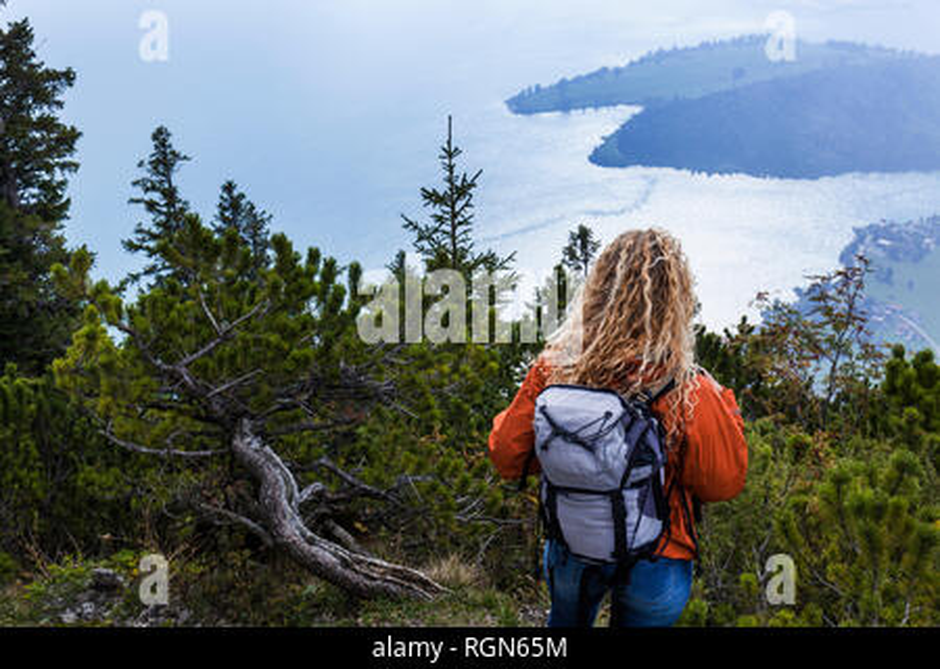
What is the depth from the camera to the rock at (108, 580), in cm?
578.1
